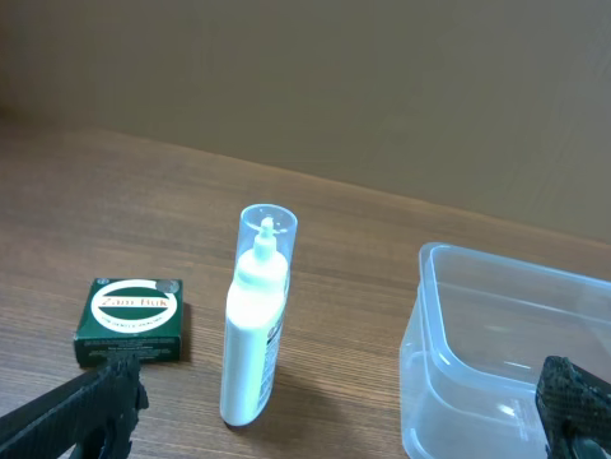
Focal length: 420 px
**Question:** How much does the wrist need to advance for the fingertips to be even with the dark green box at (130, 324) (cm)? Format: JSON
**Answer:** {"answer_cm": 14.9}

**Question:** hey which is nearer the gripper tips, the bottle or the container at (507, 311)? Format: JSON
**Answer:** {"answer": "bottle"}

